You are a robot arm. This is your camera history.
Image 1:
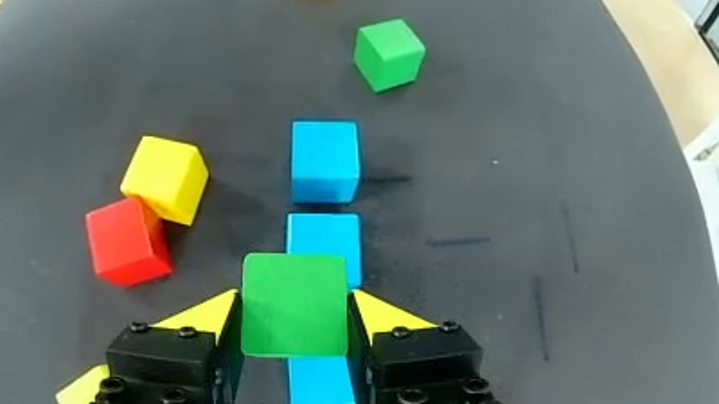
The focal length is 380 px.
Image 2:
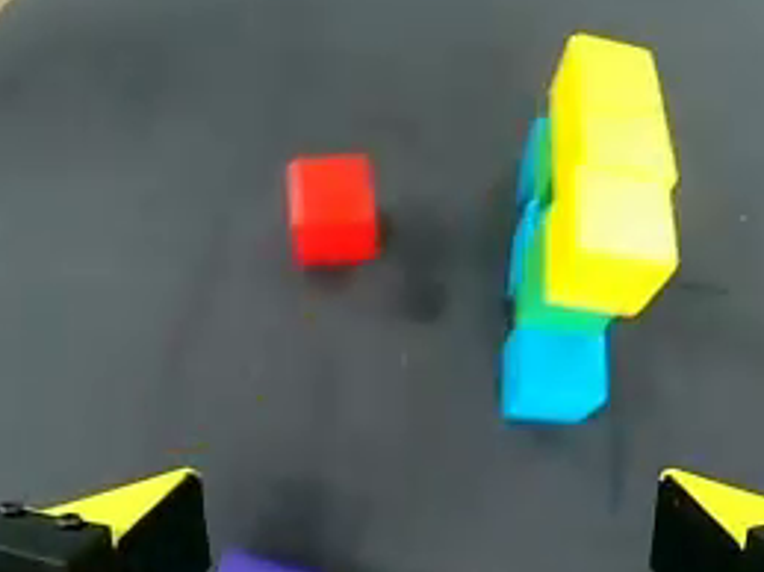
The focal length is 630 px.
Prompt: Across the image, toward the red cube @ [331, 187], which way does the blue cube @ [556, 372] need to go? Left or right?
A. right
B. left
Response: B

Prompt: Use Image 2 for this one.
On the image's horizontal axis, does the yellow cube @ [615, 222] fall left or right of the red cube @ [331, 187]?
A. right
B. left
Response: A

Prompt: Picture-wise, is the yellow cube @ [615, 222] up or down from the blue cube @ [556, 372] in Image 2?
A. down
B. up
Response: B

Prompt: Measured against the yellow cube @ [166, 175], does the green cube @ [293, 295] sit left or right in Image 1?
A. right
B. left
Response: A

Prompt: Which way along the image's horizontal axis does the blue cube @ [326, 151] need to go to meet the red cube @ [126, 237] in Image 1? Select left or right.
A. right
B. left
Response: B

